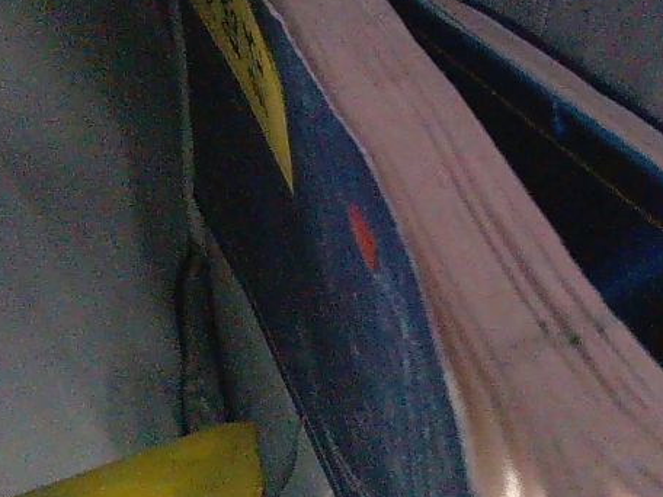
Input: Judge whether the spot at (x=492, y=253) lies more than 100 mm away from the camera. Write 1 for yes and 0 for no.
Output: 0
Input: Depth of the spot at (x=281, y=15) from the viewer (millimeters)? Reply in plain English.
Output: The camera is separated from the spot at (x=281, y=15) by 81 mm.
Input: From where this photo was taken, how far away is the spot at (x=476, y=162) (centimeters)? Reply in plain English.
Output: The depth of the spot at (x=476, y=162) is 6.8 cm.
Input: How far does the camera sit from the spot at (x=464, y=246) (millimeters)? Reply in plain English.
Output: Relative to the camera, the spot at (x=464, y=246) sits at a depth of 63 mm.
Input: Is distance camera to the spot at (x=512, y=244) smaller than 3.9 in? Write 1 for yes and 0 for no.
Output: 1
